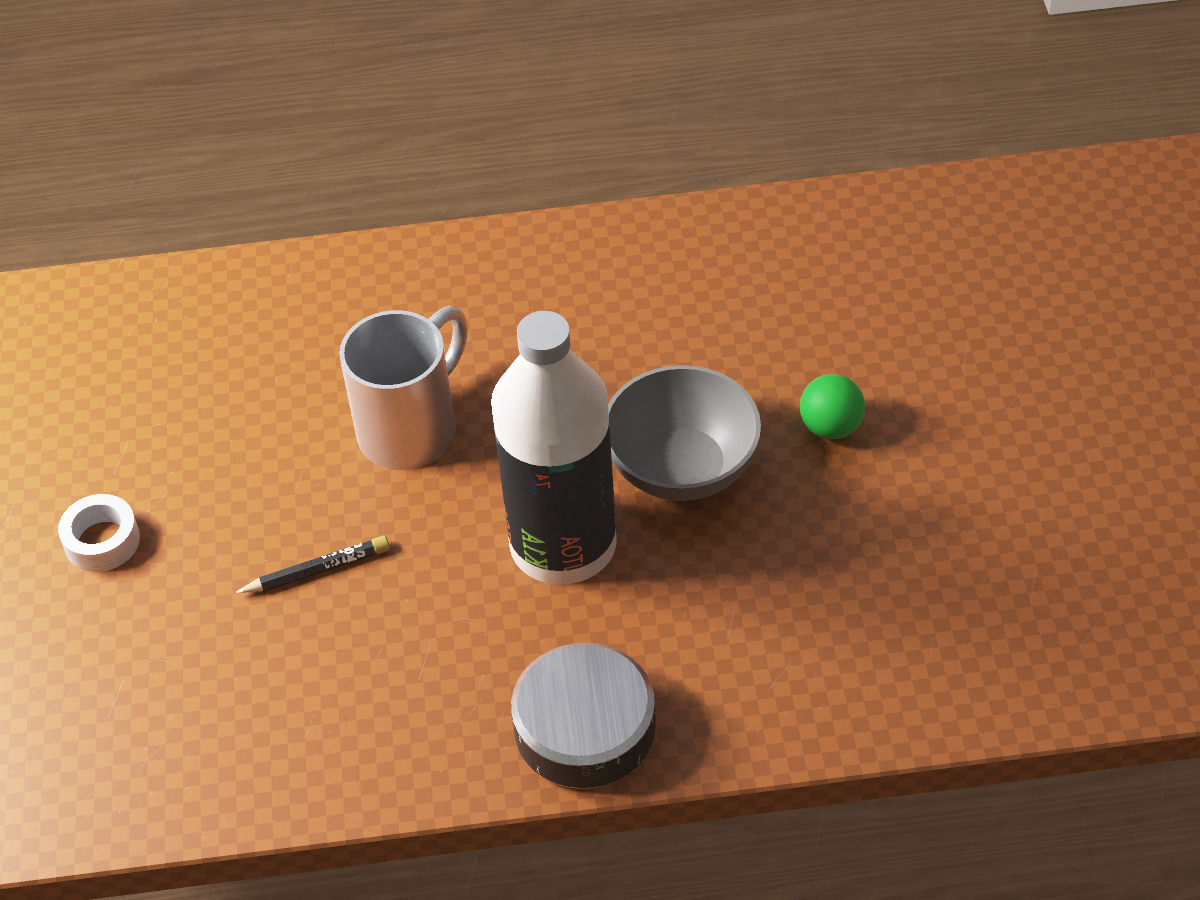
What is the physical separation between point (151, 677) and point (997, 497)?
0.549 m

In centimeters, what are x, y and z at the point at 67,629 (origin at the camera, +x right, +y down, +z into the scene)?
(-33.6, 11.3, 138.4)

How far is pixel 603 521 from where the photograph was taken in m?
1.361

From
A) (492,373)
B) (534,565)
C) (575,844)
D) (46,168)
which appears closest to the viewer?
(534,565)

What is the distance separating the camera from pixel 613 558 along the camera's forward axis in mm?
1400

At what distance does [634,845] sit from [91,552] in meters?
0.775

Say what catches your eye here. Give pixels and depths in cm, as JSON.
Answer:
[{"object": "bowl", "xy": [682, 432], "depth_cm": 145.6}, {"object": "mug", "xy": [409, 408], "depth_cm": 140.5}]

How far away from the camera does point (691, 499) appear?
1401 mm

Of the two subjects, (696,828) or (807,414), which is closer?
(807,414)

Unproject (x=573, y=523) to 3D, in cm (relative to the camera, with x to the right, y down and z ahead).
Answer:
(-1.6, 4.5, 134.1)

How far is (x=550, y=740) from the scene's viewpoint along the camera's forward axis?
1.277 m

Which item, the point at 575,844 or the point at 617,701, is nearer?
the point at 617,701

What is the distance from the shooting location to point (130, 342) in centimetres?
153.4

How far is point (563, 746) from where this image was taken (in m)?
1.274

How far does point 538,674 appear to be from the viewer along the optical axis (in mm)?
1306

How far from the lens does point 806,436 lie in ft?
4.774

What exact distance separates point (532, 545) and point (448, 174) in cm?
128.1
